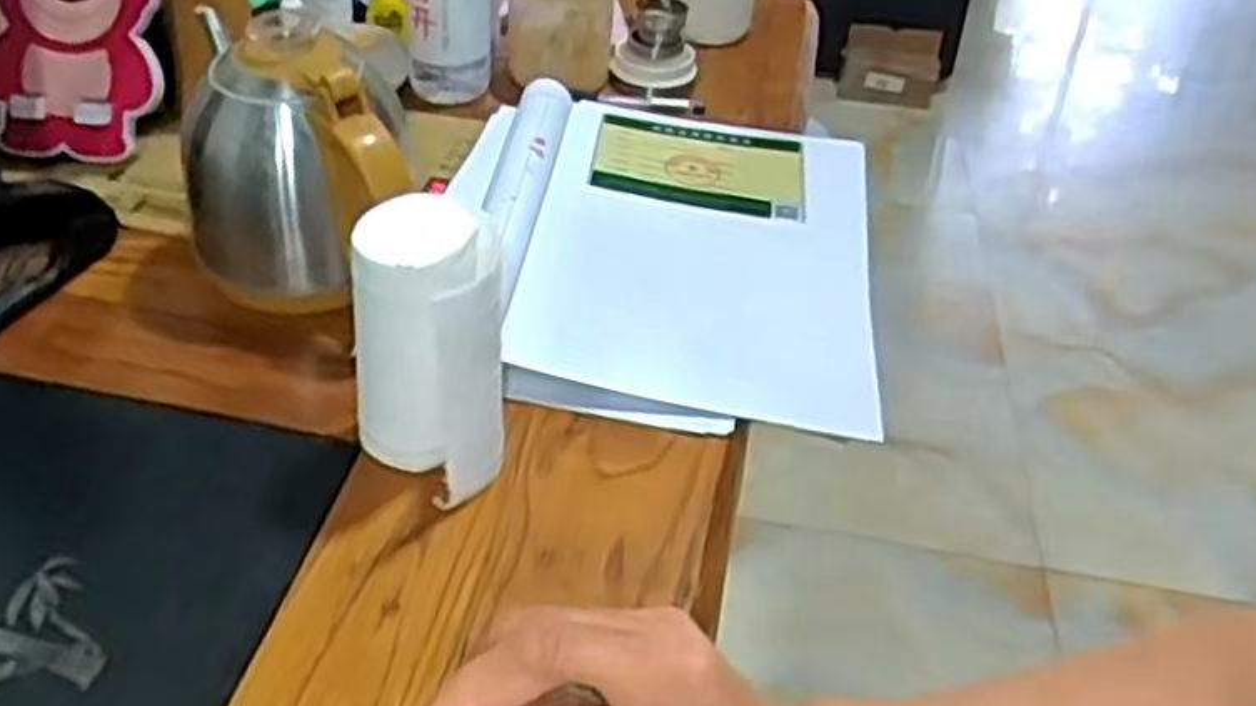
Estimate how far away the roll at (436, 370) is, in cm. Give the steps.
Endpoints: (440, 193), (446, 510)
Physical size ≈ 15.2 cm
Size in pixels = sqrt((446 - 440)^2 + (510 - 193)^2) = 317 px
Focal length ≈ 1150 px
Depth = focal length * physical size / size in pixels = 1150 * 15.2 / 317 = 55.1 cm
